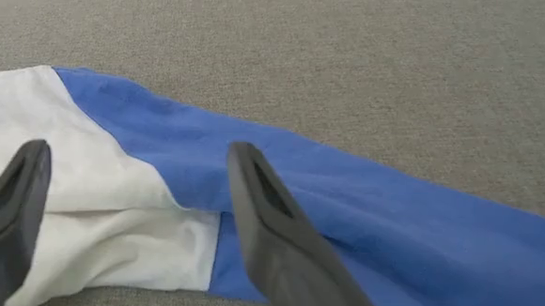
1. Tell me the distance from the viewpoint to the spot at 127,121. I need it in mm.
228
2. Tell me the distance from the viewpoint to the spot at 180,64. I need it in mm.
290
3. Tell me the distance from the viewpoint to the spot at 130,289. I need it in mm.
194
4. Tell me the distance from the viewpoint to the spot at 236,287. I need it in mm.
196
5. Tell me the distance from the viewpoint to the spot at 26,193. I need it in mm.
83
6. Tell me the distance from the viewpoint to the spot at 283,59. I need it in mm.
299
